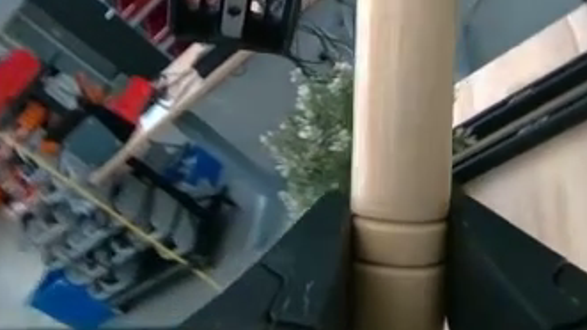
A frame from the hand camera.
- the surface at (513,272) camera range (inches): 2.8
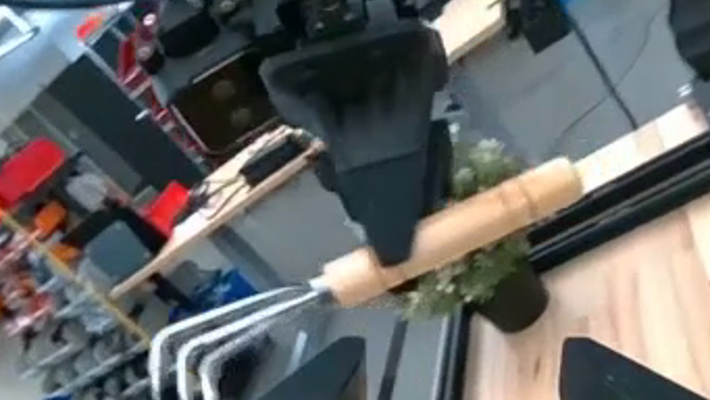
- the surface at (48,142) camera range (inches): 113.1
